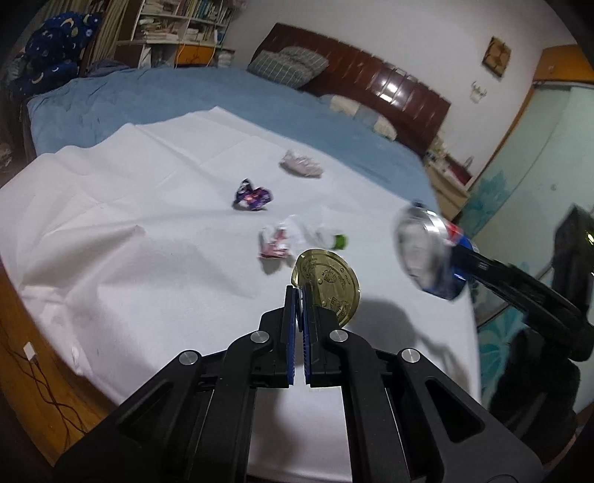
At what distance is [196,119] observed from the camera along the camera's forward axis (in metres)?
0.52

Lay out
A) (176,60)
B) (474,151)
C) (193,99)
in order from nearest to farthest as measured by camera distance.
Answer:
(193,99), (176,60), (474,151)

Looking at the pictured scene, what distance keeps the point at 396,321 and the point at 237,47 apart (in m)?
2.95

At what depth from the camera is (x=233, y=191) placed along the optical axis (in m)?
0.34

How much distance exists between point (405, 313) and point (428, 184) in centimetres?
100.8

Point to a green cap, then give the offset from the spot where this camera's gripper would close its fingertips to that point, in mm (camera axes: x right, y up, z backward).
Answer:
(340, 242), offset (66, 32, -206)

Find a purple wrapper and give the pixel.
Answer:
[253,195]

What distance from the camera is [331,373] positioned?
66 mm

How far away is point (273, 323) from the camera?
9.2 cm

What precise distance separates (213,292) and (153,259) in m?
0.06

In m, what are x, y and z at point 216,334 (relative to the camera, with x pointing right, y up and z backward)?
(-0.061, -0.072, -0.156)

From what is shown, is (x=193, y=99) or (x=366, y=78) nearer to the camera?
(x=193, y=99)

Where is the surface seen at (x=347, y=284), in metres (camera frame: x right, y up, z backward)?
(0.032, -0.028, -0.139)

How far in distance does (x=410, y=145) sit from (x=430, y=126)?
0.966 feet

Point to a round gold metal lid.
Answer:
(329,284)

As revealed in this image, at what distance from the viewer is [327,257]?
0.475ft

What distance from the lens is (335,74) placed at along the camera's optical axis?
1.69 metres

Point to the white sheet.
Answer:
[130,222]

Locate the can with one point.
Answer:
(430, 253)

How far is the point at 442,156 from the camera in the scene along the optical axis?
5.695 ft

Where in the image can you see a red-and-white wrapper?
[274, 243]

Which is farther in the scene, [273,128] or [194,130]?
[273,128]

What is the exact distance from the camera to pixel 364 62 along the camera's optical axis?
1595 mm
